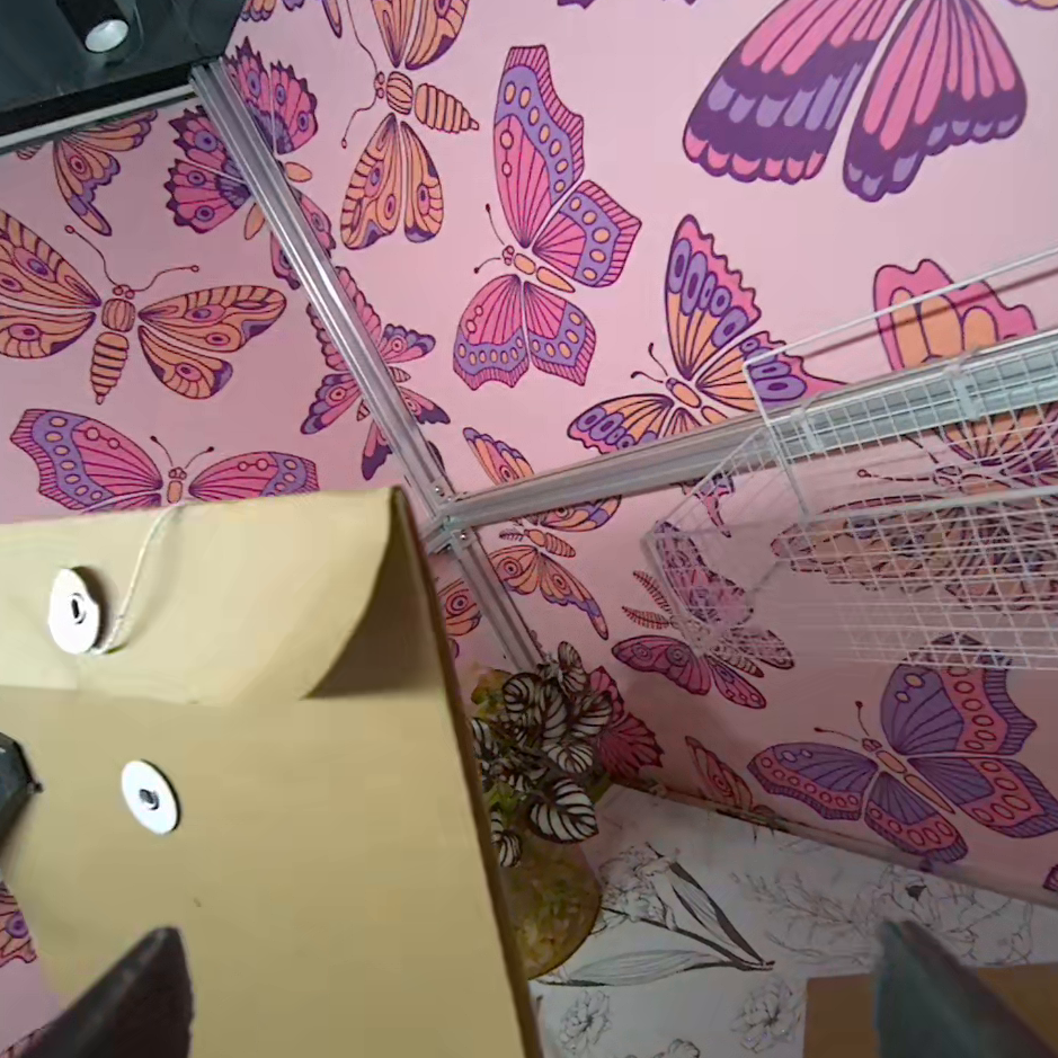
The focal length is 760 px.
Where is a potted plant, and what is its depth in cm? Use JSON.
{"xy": [541, 717], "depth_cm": 71.7}
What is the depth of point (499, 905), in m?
0.16
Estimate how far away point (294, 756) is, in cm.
18.2
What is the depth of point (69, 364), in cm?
77.5
